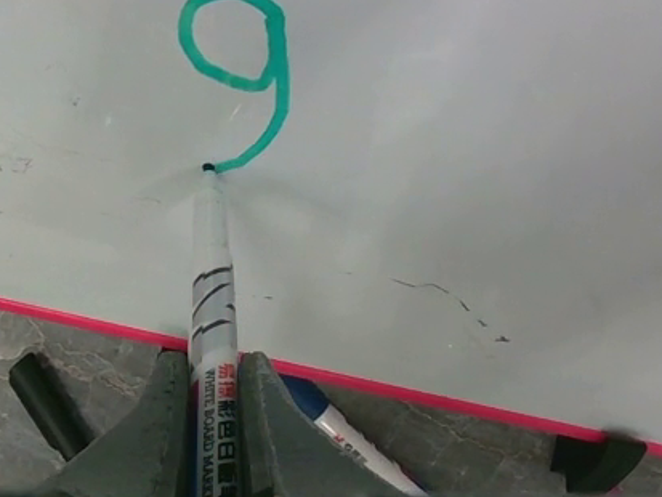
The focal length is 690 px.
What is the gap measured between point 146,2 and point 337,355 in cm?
12.6

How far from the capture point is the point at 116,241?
20.1cm

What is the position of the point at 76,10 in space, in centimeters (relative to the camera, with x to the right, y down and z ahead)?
(-5.8, -5.5, 15.4)

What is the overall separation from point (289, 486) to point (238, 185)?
0.117 metres

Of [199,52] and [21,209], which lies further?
[21,209]

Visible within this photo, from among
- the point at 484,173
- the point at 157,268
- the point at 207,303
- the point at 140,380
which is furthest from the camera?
the point at 140,380

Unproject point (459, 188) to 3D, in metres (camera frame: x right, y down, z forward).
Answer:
(0.031, -0.015, 0.181)

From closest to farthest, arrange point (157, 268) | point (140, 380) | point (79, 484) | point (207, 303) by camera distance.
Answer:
point (79, 484) → point (207, 303) → point (157, 268) → point (140, 380)

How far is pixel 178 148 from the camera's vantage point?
0.584ft

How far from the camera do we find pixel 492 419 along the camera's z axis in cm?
24.6

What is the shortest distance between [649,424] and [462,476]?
6.7 centimetres

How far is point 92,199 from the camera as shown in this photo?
0.191m

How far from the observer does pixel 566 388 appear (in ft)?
0.761

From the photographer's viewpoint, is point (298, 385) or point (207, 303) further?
point (298, 385)

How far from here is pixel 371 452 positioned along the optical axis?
0.847 ft

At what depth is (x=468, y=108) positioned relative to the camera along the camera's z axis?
0.544 ft

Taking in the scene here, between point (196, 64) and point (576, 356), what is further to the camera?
point (576, 356)

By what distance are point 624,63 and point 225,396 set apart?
0.108 m

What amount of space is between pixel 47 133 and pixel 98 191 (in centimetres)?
2.1

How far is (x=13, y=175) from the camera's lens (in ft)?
0.613

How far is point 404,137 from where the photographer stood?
0.564ft

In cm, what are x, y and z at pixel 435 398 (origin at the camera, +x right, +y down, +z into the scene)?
(3.4, 5.1, 24.0)

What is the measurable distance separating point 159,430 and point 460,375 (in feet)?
0.496
